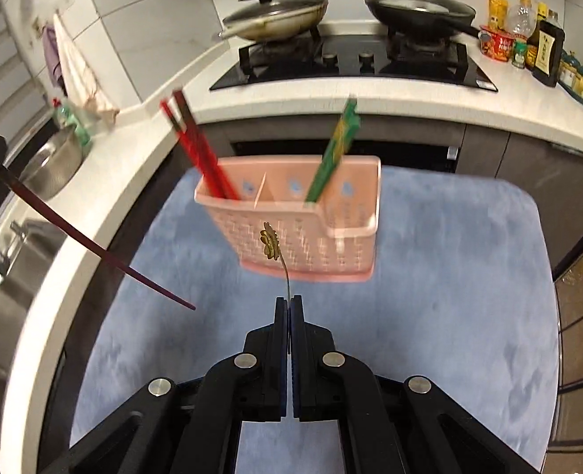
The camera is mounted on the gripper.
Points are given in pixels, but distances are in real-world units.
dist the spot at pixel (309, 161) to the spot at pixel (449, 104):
398 millimeters
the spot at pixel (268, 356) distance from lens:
84 millimeters
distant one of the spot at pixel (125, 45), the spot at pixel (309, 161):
the spot at pixel (125, 45)
